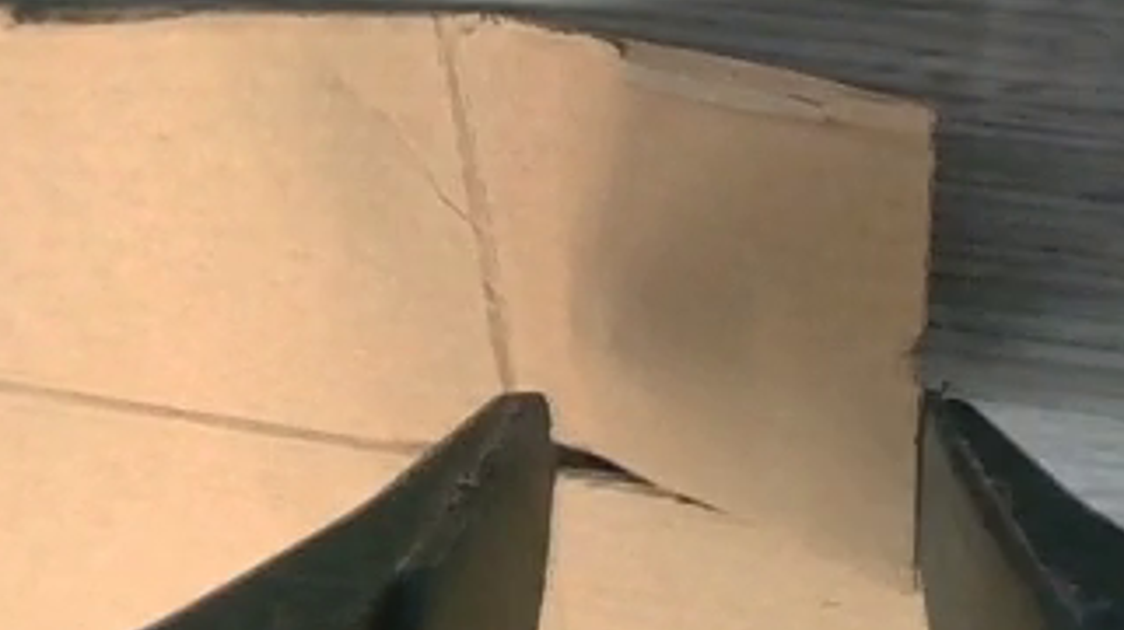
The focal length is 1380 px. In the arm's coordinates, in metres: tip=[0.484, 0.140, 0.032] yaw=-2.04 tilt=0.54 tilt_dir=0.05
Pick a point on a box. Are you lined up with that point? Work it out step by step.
Box: pixel (40, 323)
Spot straight below the gripper: (755, 359)
Error right in the picture ~ -0.105 m
Error up in the picture ~ -0.011 m (measured parallel to the ground, though from here the point appears above the landing spot)
Picture right, in the arm's axes = (cos(yaw), sin(yaw)) = (cos(-2.04), sin(-2.04)) = (-0.452, -0.892)
Picture up, in the arm's axes = (-sin(yaw), cos(yaw)) = (0.892, -0.452)
Move = error right * picture right + error up * picture up = -0.105 * (-0.452, -0.892) + (-0.011) * (0.892, -0.452) = (0.038, 0.099) m
Target = tip + move = (0.484, 0.140) + (0.038, 0.099) = (0.522, 0.239) m
Distance to move = sqrt(0.038**2 + 0.099**2) = 0.106 m
Lined up (within 0.02 m)? 0.106 >= 0.02, so no
